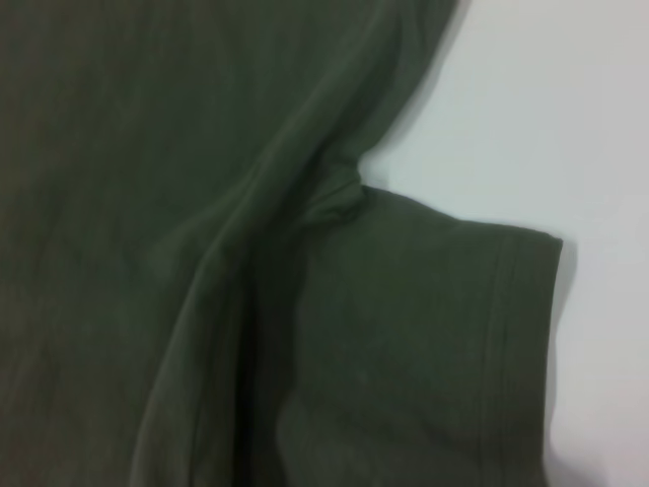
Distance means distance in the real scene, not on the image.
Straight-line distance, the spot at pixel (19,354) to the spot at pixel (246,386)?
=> About 0.092 m apart.
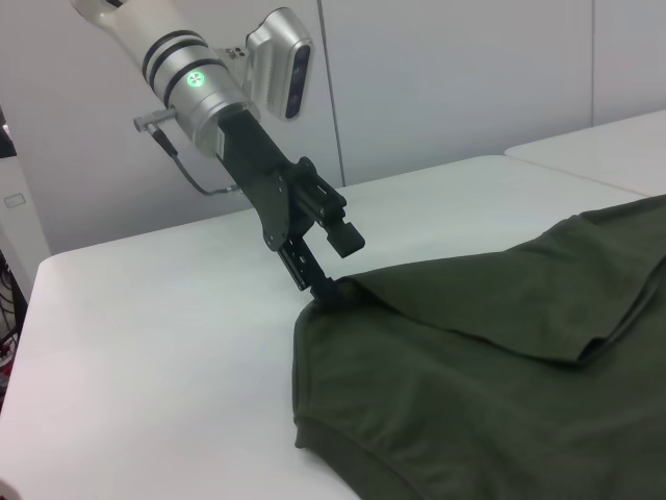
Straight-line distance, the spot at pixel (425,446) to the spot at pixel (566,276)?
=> About 0.215 m apart.
